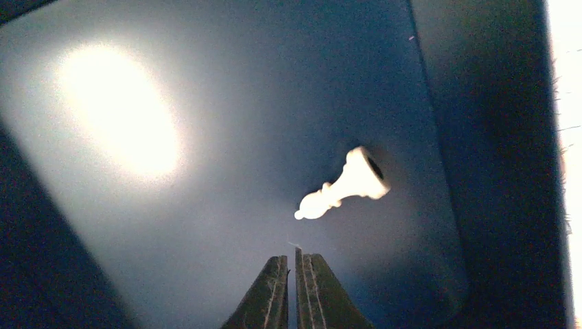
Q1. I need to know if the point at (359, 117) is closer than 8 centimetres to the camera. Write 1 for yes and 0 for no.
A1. 0

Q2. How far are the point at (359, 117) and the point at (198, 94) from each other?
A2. Somewhere around 6.0 centimetres.

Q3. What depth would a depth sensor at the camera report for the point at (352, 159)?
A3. It's about 11.4 centimetres away.

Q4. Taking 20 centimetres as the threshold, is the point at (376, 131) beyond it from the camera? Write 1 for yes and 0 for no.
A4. 0

